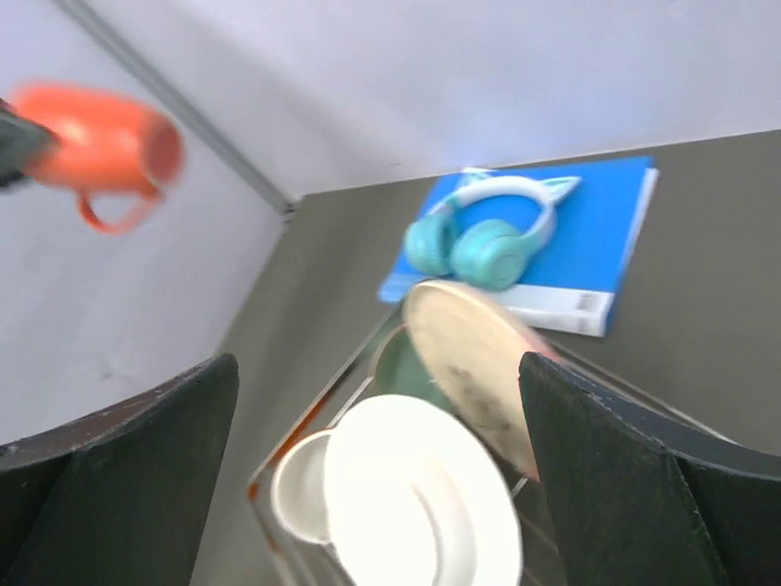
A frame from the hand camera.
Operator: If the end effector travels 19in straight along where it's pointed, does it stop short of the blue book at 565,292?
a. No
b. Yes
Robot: a. No
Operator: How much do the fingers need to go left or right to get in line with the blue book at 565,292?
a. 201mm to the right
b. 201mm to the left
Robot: a. 201mm to the right
